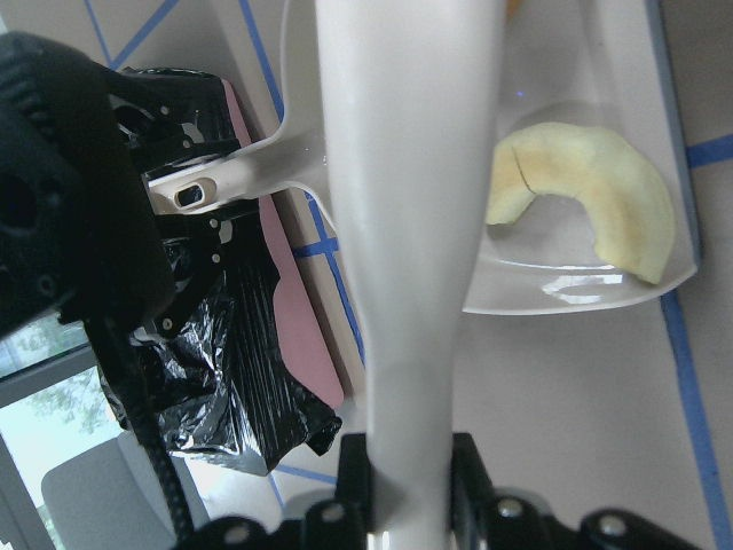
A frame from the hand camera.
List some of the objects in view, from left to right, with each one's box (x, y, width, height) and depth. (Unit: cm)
- black plastic bag: [136, 212, 205, 264], 41.4 cm
- peeled banana: [486, 123, 189, 161], 24.0 cm

